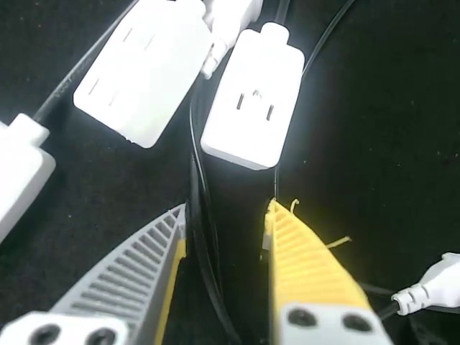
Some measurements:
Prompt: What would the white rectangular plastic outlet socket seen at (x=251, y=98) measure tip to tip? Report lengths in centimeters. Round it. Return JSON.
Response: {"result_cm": 6}

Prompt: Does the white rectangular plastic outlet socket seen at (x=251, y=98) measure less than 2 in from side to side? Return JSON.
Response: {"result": true}

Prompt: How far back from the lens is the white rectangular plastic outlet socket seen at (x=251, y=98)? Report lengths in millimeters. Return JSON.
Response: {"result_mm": 126}

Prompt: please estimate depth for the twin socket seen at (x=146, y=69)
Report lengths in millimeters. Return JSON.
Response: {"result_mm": 117}

